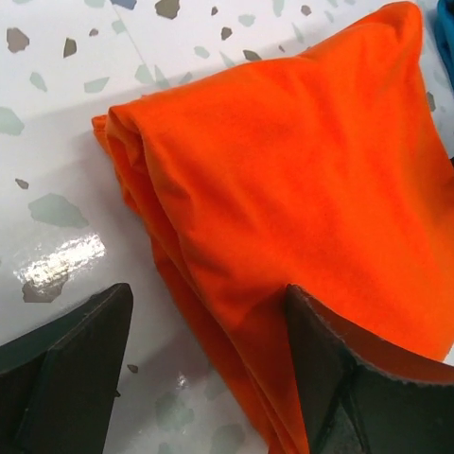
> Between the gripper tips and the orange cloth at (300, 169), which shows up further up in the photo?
the orange cloth at (300, 169)
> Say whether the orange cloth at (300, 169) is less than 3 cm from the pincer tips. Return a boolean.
false
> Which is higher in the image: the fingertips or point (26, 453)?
the fingertips
